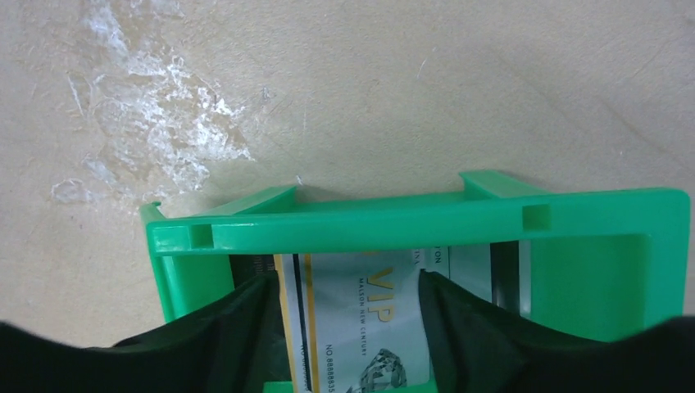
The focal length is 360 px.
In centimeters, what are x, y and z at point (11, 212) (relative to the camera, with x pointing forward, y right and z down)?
(19.6, -19.1, 0.7)

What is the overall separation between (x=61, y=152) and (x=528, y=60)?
23.5 centimetres

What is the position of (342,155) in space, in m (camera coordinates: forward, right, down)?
(0.170, -0.005, -0.021)

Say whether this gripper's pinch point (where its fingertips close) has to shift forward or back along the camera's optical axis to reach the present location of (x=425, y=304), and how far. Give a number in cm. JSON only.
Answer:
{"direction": "back", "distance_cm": 1.8}

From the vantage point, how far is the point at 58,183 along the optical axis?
0.190 meters

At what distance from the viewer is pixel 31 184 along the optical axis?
0.191m

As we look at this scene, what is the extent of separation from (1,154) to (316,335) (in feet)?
0.642

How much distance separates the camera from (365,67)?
161mm

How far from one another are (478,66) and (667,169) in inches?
3.74

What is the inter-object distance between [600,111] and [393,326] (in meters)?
0.134

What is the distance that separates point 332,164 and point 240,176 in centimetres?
4.7

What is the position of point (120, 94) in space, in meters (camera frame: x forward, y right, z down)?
(0.176, -0.117, -0.053)

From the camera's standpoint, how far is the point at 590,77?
0.497 ft

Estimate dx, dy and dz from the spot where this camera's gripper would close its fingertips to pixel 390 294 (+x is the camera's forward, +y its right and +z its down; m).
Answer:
(0.022, 0.020, 0.008)

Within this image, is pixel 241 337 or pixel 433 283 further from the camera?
pixel 433 283

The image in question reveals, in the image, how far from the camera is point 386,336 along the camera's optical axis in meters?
0.173

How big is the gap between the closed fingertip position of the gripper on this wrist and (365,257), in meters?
0.023

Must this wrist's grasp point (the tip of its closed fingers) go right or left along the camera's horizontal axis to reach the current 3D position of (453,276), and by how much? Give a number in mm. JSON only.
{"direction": "right", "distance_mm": 50}

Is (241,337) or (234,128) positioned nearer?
(241,337)

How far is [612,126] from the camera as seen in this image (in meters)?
0.154

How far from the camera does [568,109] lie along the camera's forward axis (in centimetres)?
15.5

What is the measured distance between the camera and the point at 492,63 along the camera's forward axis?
0.155 metres

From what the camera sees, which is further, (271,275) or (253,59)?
(253,59)

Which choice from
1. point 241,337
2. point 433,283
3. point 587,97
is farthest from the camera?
point 587,97

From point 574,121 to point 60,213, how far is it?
265mm

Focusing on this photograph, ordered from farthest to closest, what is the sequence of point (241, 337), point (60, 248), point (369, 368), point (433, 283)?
point (60, 248) > point (369, 368) > point (433, 283) > point (241, 337)

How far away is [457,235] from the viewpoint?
9.1cm
